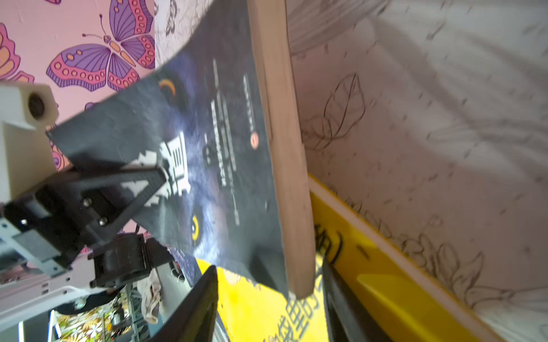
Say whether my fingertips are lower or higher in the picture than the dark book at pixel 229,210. lower
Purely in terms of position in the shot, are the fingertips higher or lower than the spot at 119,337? higher
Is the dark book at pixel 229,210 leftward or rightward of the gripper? left
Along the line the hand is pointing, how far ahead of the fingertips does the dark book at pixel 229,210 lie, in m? 0.027
